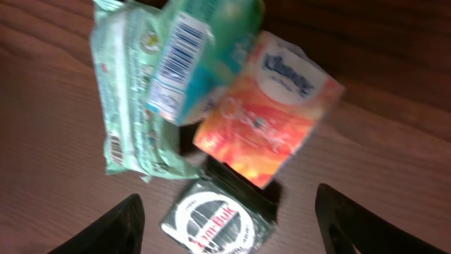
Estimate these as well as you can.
[request] If things can only be pushed leftward in the camera's view, which of the barcoded teal packet located at column 182, row 64 or the orange Kleenex pack should be pushed to widen the gap between them?
[reply] The barcoded teal packet
[request] Which direction, left or right, is a sideways-moving arm going if it passes over the orange Kleenex pack before the barcoded teal packet located at column 182, row 64?
[reply] Left
